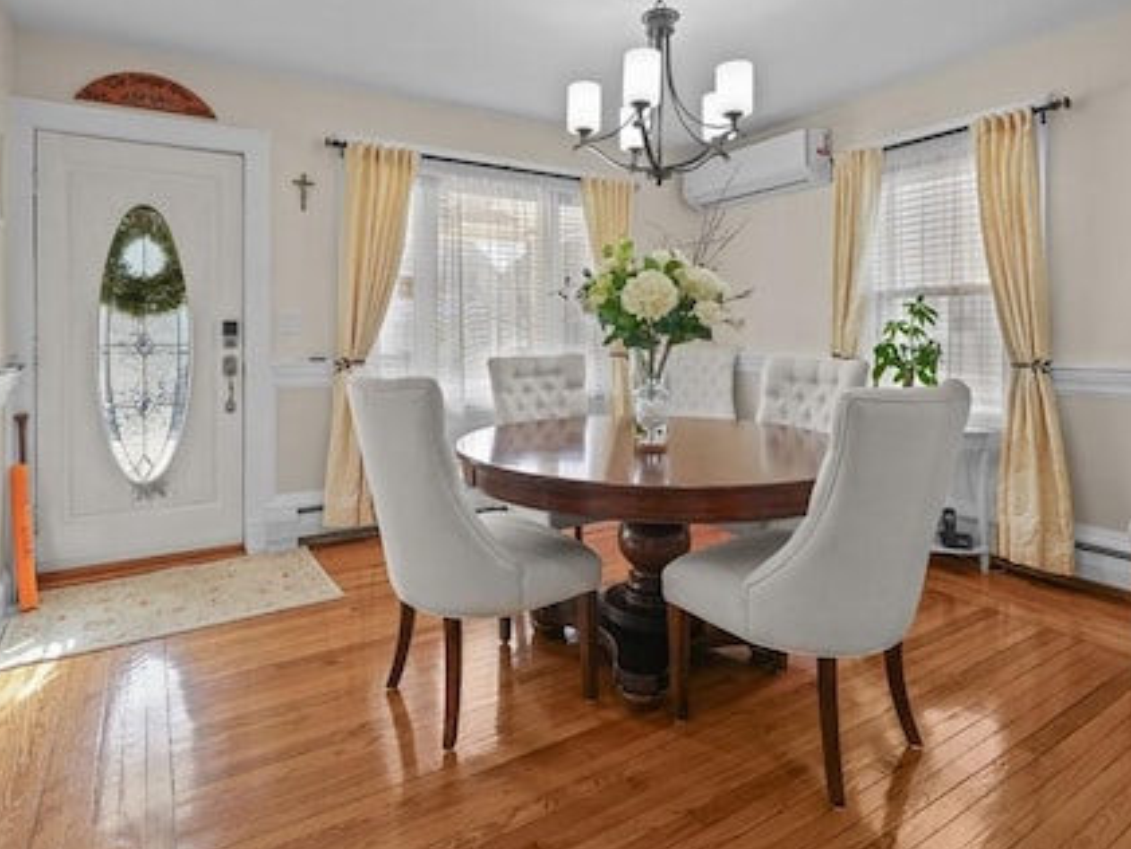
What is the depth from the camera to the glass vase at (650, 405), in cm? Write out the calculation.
Edge pixels: (650, 349), (650, 452)
Actual size across the line of sight ≈ 35.1 cm
Size in pixels = 452 - 349 = 103 px
Focal length ≈ 720 px
Depth = focal length × actual size / size in pixels = 720 × 35.1 / 103 = 245.4 cm
